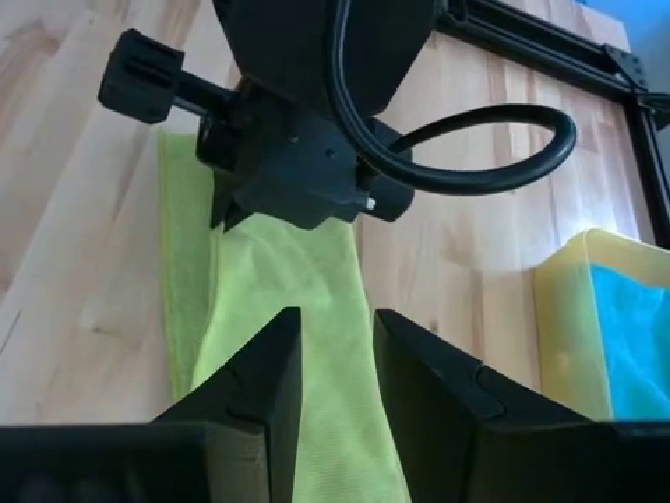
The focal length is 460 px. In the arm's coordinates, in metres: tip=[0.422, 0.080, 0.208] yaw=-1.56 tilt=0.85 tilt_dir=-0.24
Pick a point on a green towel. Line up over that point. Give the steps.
Green towel: at (242, 273)
Going straight down, the gripper lands at: (233, 417)
Gap right in the image ≈ -0.002 m
Gap up in the image ≈ 0.101 m
Image right, in the arm's axes = (cos(yaw), sin(yaw)) = (cos(-1.56), sin(-1.56)) = (0.011, -1.000)
Image up, in the arm's axes = (-sin(yaw), cos(yaw)) = (1.000, 0.011)
Move = gap right × image right + gap up × image up = -0.002 × (0.011, -1.000) + 0.101 × (1.000, 0.011) = (0.101, 0.003) m
New position = tip + move = (0.422, 0.080) + (0.101, 0.003) = (0.523, 0.083) m
Distance to move = √(0.101² + 0.003²) = 0.101 m
Lined up before moving (within 0.02 m)? 0.101 ≥ 0.02, so no
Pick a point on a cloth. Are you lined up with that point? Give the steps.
Cloth: at (658, 370)
Going straight down, the gripper lands at: (233, 417)
Gap right in the image ≈ 0.360 m
Gap up in the image ≈ 0.046 m
Image right, in the arm's axes = (cos(yaw), sin(yaw)) = (cos(-1.56), sin(-1.56)) = (0.011, -1.000)
Image up, in the arm's axes = (-sin(yaw), cos(yaw)) = (1.000, 0.011)
Move = gap right × image right + gap up × image up = 0.360 × (0.011, -1.000) + 0.046 × (1.000, 0.011) = (0.050, -0.359) m
New position = tip + move = (0.422, 0.080) + (0.050, -0.359) = (0.472, -0.279) m
Distance to move = √(0.050² + (-0.359)²) = 0.362 m
Lined up (within 0.02 m)? 0.362 ≥ 0.02, so no
